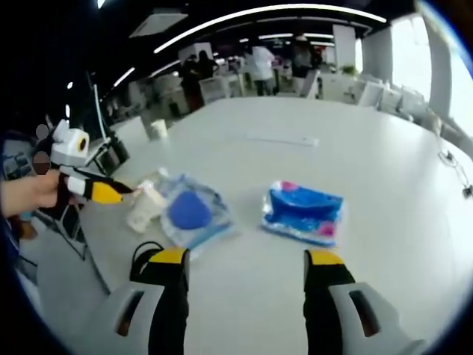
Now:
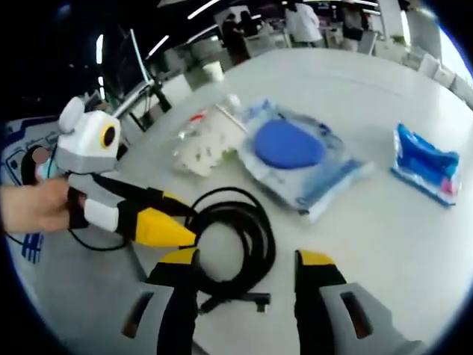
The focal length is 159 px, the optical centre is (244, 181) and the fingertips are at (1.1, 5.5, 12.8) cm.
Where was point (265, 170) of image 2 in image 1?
[173, 231]
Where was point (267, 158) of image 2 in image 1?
[176, 222]
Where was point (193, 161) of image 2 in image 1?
[134, 223]
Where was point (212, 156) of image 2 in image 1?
[145, 220]
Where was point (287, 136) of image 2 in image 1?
[190, 205]
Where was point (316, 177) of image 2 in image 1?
[200, 235]
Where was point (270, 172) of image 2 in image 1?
[175, 232]
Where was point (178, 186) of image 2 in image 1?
[128, 238]
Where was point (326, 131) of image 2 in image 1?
[218, 199]
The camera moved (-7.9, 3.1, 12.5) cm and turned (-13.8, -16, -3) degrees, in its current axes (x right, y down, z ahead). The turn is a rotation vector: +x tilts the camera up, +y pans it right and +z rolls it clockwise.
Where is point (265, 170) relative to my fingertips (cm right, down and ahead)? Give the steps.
In image 1: (173, 231)
Lens distortion: too large to triangulate
Depth by eye ≈ 18.4 cm
Right of the camera = (x - centre x) × depth / focal length = (265 - 244) × 18.4 / 159 = 2.4 cm
Down from the camera = (y - centre y) × depth / focal length = (170 - 181) × 18.4 / 159 = -1.3 cm
Offset = (right, down, depth) - fingertips = (2.4, -1.3, 18.4) - (1.1, 5.5, 12.8) = (1.3, -6.8, 5.6) cm
Would the fingertips close on that exact spot? no
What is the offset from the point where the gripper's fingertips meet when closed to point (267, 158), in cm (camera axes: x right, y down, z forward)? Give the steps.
In image 1: (176, 222)
Lens distortion: too large to triangulate
Depth by eye ≈ 19.0 cm
Right of the camera ≈ 2.9 cm
Down from the camera ≈ -2.9 cm
Offset = (right, down, depth) - fingertips = (2.9, -2.9, 19.0) - (1.1, 5.5, 12.8) = (1.8, -8.4, 6.2) cm
Would the fingertips close on that exact spot? no
